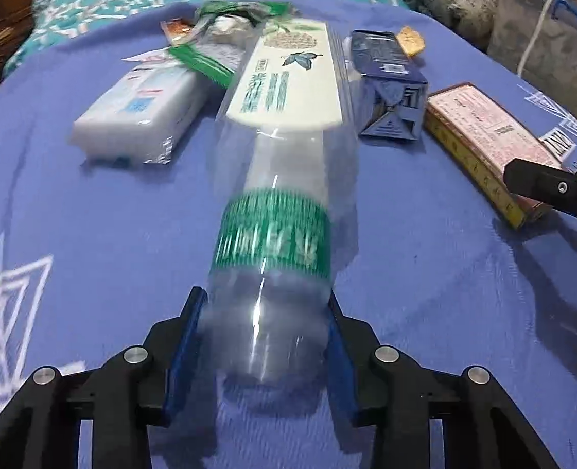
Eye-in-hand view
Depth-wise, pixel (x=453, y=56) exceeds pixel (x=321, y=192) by 0.25 m.
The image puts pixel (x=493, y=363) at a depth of 0.12 m.
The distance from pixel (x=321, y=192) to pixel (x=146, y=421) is 0.09 m.
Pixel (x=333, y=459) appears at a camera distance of 0.10 m.
